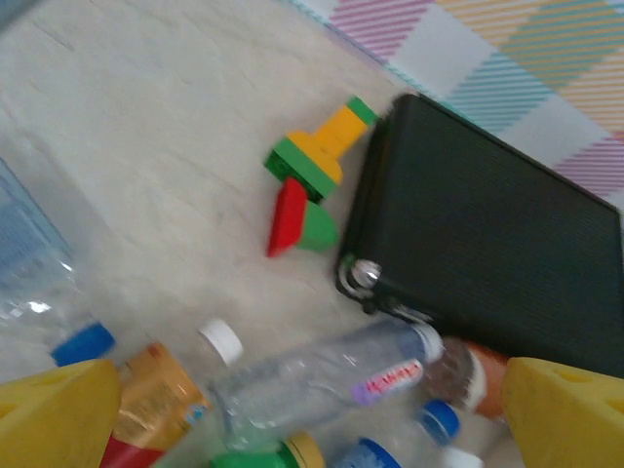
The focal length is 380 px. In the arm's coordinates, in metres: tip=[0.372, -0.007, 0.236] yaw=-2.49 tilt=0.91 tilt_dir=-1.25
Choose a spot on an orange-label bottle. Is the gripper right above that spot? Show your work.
Orange-label bottle: at (156, 405)
Going straight down, the gripper lands at: (199, 387)
Offset right in the picture ≈ -0.026 m
Offset up in the picture ≈ -0.009 m
Picture right, in the arm's axes = (cos(yaw), sin(yaw)) = (cos(-2.49), sin(-2.49)) = (-0.795, -0.606)
Picture up, in the arm's axes = (-sin(yaw), cos(yaw)) = (0.606, -0.795)
Move = offset right × picture right + offset up × picture up = -0.026 × (-0.795, -0.606) + (-0.009) × (0.606, -0.795) = (0.015, 0.023) m
Goal = tip + move = (0.372, -0.007) + (0.015, 0.023) = (0.387, 0.016) m
Length of the move = √(0.015² + 0.023²) = 0.027 m
Lined up (within 0.02 m)? 0.027 ≥ 0.02, so no
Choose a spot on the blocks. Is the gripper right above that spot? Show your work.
Blocks: at (310, 185)
Going straight down, the gripper lands at: (199, 387)
Offset right in the picture ≈ 0.077 m
Offset up in the picture ≈ 0.162 m
Picture right, in the arm's axes = (cos(yaw), sin(yaw)) = (cos(-2.49), sin(-2.49)) = (-0.795, -0.606)
Picture up, in the arm's axes = (-sin(yaw), cos(yaw)) = (0.606, -0.795)
Move = offset right × picture right + offset up × picture up = 0.077 × (-0.795, -0.606) + 0.162 × (0.606, -0.795) = (0.037, -0.175) m
Goal = tip + move = (0.372, -0.007) + (0.037, -0.175) = (0.409, -0.182) m
Length of the move = √(0.037² + (-0.175)²) = 0.179 m
Lined up (within 0.02 m)? 0.179 ≥ 0.02, so no
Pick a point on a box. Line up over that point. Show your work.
Box: at (487, 262)
Going straight down, the gripper lands at: (199, 387)
Offset right in the picture ≈ 0.225 m
Offset up in the picture ≈ 0.099 m
Picture right, in the arm's axes = (cos(yaw), sin(yaw)) = (cos(-2.49), sin(-2.49)) = (-0.795, -0.606)
Picture up, in the arm's axes = (-sin(yaw), cos(yaw)) = (0.606, -0.795)
Move = offset right × picture right + offset up × picture up = 0.225 × (-0.795, -0.606) + 0.099 × (0.606, -0.795) = (-0.119, -0.215) m
Goal = tip + move = (0.372, -0.007) + (-0.119, -0.215) = (0.253, -0.222) m
Length of the move = √((-0.119)² + (-0.215)²) = 0.246 m
Lined up before moving (within 0.02 m)? 0.246 ≥ 0.02, so no
